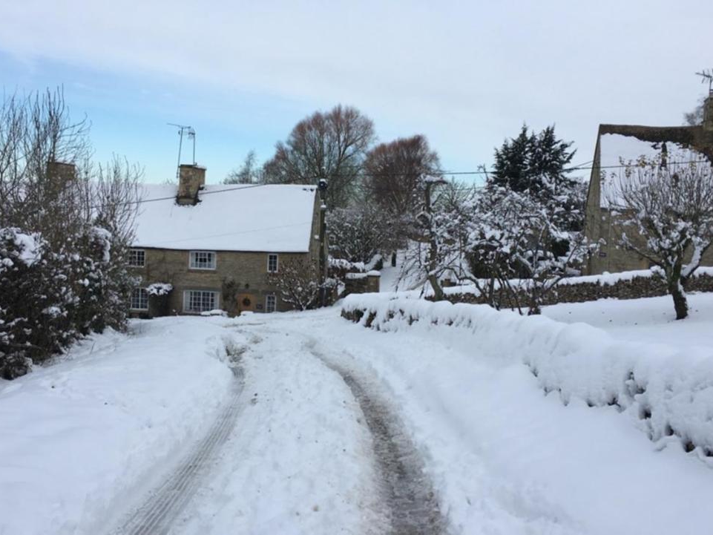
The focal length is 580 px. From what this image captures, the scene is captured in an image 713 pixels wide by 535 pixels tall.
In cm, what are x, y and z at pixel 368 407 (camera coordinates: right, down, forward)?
(17, 206, 864)

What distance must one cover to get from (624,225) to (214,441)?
25.4m

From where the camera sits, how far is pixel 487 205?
16.9 m

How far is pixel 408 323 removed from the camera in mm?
15073

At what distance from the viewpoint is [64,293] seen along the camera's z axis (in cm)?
1271

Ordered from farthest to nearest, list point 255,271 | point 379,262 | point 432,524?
1. point 379,262
2. point 255,271
3. point 432,524

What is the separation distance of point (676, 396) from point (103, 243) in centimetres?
1464

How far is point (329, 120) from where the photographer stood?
67.3 meters

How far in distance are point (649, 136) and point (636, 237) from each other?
11.7m

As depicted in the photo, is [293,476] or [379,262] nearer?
[293,476]

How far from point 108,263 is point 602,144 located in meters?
30.6

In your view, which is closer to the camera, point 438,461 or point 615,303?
point 438,461

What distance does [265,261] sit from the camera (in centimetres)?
3593

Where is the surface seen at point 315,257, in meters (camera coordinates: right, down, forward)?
(-2.77, -0.70, 39.32)

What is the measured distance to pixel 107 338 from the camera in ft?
54.4

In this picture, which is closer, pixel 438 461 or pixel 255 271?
pixel 438 461

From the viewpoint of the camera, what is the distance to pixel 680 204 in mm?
18164

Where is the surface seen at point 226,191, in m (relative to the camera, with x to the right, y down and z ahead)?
(-8.94, -5.21, 39.80)

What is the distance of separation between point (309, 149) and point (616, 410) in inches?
2516

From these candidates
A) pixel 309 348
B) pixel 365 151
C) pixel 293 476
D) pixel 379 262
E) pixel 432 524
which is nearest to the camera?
pixel 432 524

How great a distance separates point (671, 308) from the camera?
21.3 meters

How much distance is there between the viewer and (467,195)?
738 inches

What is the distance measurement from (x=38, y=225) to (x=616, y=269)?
29581 mm
